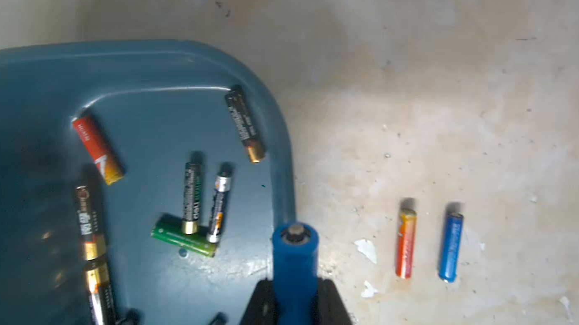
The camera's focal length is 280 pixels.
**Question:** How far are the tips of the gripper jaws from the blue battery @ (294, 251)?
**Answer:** Approx. 2.8 centimeters

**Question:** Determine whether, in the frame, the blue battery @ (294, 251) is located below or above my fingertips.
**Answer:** Above

